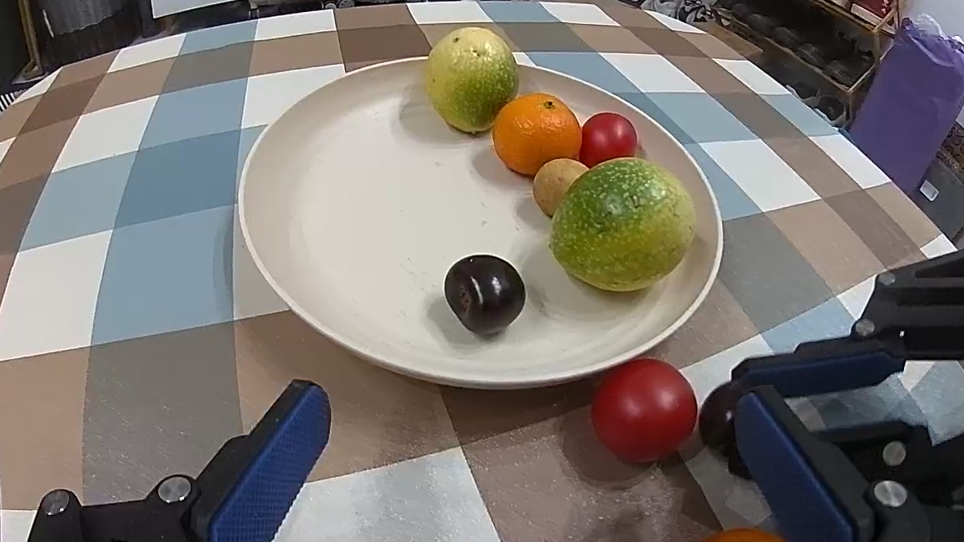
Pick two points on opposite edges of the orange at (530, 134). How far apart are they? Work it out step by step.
Physical span ≈ 3.9 cm
Edge pixels: (494, 150), (574, 115)
Span in pixels = √((574 - 494)² + (150 - 115)²) = 87 px
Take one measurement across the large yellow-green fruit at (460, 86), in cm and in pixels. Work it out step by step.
Physical span ≈ 4.8 cm
Edge pixels: (439, 114), (500, 38)
Span in pixels = √((500 - 439)² + (114 - 38)²) = 97 px
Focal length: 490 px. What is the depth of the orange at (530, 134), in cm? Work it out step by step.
Distance = focal length · physical span / span in pixels = 490 · 3.9 / 87 = 22.0 cm
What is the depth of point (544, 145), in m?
0.211
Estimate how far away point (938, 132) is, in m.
0.976
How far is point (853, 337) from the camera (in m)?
0.138
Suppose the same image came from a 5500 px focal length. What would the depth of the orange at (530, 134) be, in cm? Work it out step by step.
Distance = focal length · physical span / span in pixels = 5500 · 3.9 / 87 = 246.6 cm
